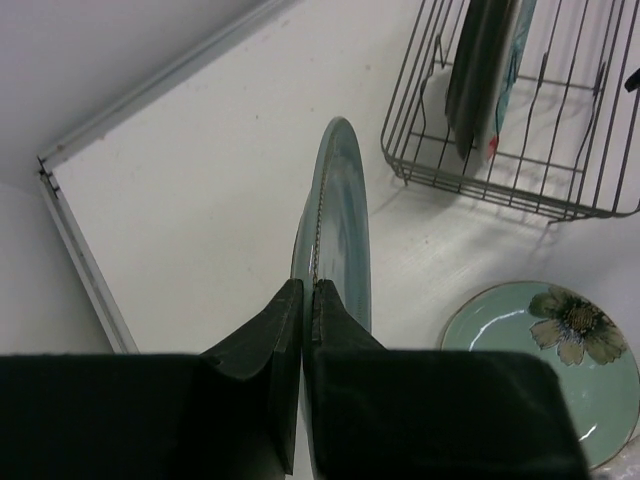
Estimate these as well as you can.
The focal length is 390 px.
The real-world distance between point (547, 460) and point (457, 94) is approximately 36.3 centimetres.
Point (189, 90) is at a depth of 57.8 centimetres.
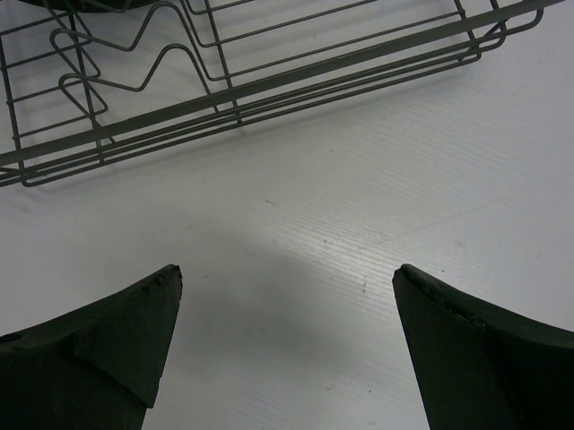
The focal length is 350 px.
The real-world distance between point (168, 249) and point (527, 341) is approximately 25.0 centimetres.
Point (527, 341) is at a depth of 6.7 centimetres.
